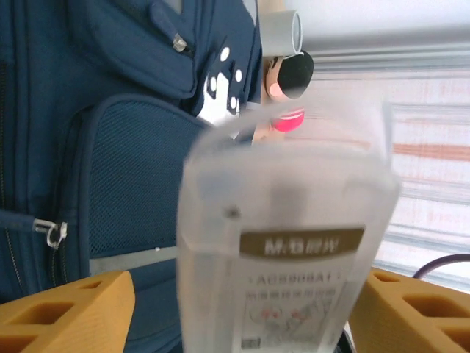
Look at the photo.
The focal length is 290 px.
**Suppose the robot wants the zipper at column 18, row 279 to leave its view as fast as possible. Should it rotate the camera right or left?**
right

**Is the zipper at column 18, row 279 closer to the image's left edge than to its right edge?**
yes

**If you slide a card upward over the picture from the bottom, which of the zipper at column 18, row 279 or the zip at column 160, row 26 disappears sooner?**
the zipper

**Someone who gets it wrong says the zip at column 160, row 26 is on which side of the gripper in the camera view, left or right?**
right

